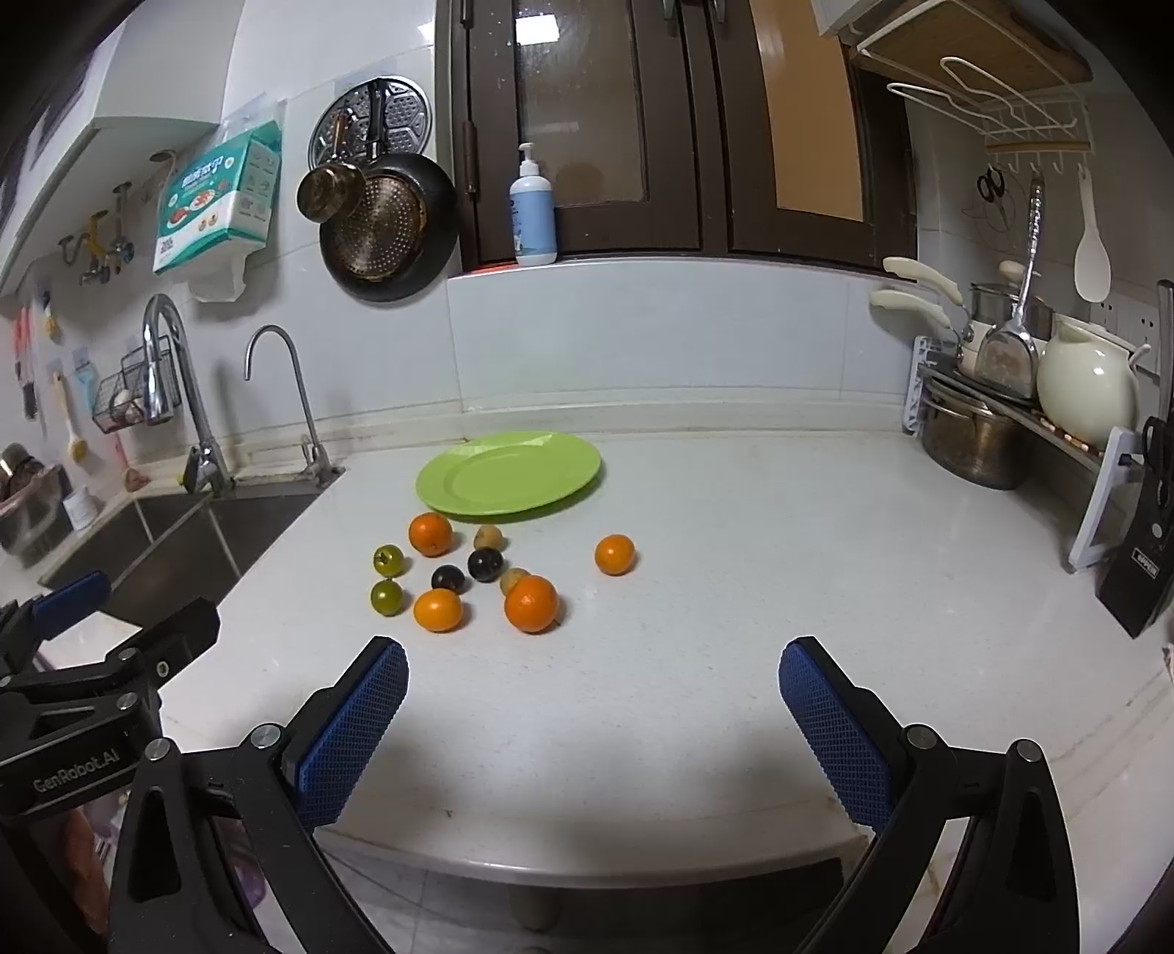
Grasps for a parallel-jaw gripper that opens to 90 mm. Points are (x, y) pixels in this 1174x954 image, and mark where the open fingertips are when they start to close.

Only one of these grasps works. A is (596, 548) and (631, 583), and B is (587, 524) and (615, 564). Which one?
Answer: A

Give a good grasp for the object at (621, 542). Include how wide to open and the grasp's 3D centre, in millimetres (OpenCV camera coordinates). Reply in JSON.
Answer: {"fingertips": [[588, 572], [641, 556]], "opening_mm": 48, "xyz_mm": [18, 48, 372]}

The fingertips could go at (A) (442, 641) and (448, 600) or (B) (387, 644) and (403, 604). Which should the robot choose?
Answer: A

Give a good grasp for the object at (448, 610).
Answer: [[398, 623], [487, 616]]

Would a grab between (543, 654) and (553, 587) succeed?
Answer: Yes

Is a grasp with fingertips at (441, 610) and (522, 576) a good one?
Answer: No

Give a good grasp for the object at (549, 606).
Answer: [[484, 620], [585, 614]]

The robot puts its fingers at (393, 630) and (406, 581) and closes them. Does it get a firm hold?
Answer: Yes

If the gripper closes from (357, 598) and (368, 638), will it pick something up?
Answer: No

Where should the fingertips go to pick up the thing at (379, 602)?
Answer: [[354, 616], [424, 589]]

